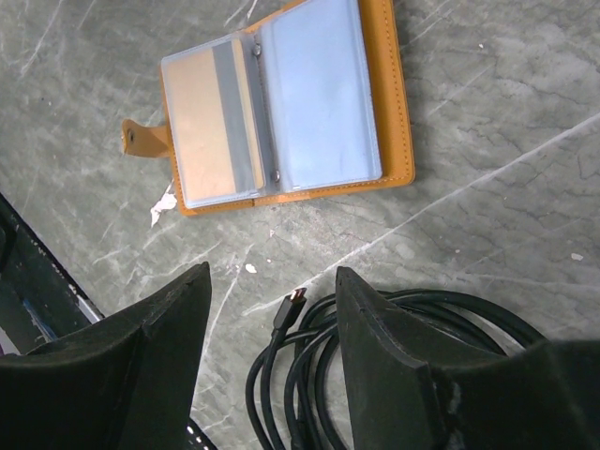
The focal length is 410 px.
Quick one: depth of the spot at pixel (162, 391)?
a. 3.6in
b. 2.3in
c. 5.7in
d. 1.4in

a.

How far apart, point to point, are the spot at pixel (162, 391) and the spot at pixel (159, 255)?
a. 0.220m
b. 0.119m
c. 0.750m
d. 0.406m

a.

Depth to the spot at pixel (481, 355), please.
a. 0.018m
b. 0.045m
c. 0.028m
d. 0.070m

d.

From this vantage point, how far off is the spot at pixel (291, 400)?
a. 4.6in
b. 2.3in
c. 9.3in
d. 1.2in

c.

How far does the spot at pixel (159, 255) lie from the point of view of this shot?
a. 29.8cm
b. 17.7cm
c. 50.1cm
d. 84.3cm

a.

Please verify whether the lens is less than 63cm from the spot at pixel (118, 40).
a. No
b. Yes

b.

